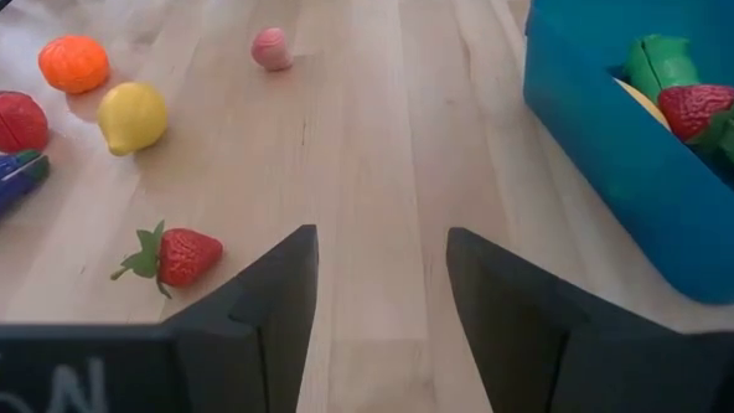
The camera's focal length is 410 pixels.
If the photo is rotated 90 degrees clockwise, which ends up farther right: the small strawberry at (179, 253) or the red strawberry at (688, 103)?
Answer:
the red strawberry
If I rotate the picture 90 degrees clockwise, is the gripper below or above the lemon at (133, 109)?
Answer:
below
Poking the red strawberry at (688, 103) so it drifts toward the lemon: right or left side, as the camera sees it?
Answer:
right
Camera's-eye view: which sideways move, left or right, would carry the gripper clear of the red strawberry at (688, 103)?
Answer:
left
